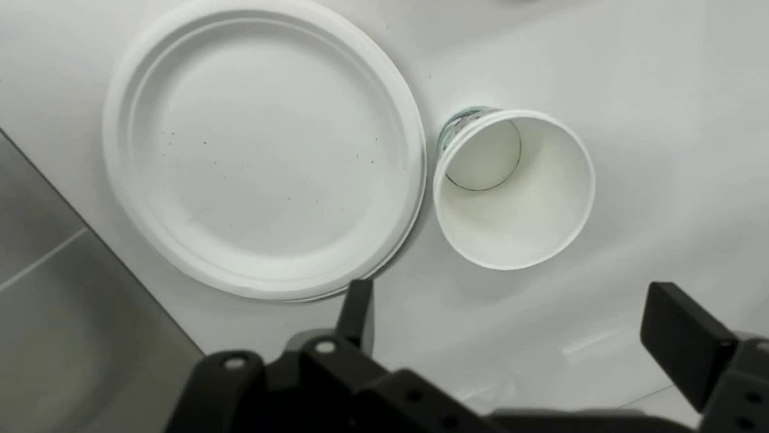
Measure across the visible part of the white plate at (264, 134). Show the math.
Physical size ≈ 22.9 cm
Edge pixels: (104, 150), (424, 150)
Size in the image = 424 - 104 = 320 px
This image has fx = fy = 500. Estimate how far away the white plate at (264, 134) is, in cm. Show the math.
Depth = focal length · physical size / size in the image = 500 · 22.9 / 320 = 35.8 cm
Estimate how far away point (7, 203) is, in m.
0.340
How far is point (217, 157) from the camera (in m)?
0.377
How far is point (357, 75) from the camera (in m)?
0.352
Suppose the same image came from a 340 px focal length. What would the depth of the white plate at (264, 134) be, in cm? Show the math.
Depth = focal length · physical size / size in the image = 340 · 22.9 / 320 = 24.3 cm
